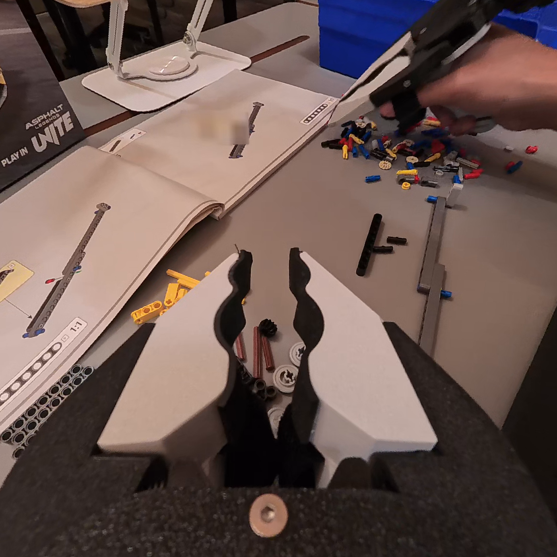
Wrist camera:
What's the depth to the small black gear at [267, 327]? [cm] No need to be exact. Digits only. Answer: 22
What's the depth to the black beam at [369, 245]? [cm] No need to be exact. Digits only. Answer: 27
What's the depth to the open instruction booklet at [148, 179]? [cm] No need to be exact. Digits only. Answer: 32
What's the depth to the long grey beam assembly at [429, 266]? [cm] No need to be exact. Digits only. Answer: 26
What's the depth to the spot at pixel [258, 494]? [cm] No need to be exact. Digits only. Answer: 5
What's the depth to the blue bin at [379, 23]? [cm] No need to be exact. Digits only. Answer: 42
